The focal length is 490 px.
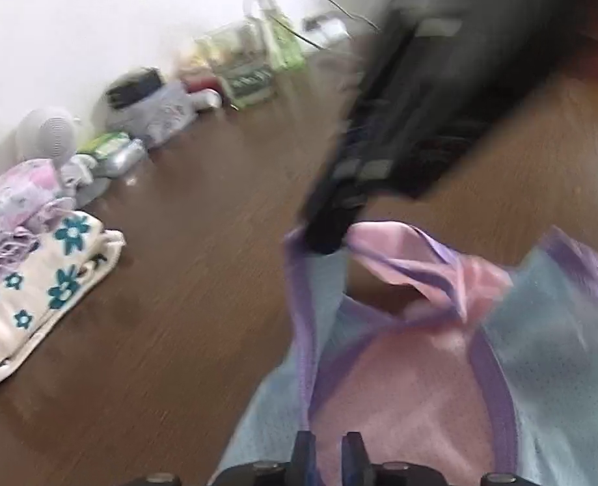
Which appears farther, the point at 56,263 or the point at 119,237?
the point at 119,237

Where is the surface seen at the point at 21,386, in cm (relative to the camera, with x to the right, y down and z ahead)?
(-19.7, 9.1, 29.0)

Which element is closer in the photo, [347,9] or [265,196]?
[265,196]

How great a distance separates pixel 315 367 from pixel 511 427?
87mm

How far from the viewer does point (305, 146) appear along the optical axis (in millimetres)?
441

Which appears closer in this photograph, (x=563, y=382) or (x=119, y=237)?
(x=563, y=382)

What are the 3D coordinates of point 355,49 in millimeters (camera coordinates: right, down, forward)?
(85, -312, 726)

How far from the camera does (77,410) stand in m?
0.250

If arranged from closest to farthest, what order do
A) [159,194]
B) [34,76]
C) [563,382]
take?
[563,382] < [159,194] < [34,76]

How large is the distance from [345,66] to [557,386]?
1.893ft

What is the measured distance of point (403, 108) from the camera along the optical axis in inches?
5.82

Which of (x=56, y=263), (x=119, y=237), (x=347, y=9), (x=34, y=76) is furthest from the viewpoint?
(x=347, y=9)

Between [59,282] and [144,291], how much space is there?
3.19 inches

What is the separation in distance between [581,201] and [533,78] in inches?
7.49

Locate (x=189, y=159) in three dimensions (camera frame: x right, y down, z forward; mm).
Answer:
(-121, -96, 529)

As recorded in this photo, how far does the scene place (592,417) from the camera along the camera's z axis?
0.474 feet

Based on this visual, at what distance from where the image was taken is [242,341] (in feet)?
0.821

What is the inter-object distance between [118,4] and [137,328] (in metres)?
0.571

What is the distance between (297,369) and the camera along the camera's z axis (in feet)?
0.690

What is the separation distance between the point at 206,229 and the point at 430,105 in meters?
0.263

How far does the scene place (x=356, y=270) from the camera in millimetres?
258

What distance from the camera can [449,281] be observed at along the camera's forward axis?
212 millimetres

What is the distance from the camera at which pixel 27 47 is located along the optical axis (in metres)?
0.530
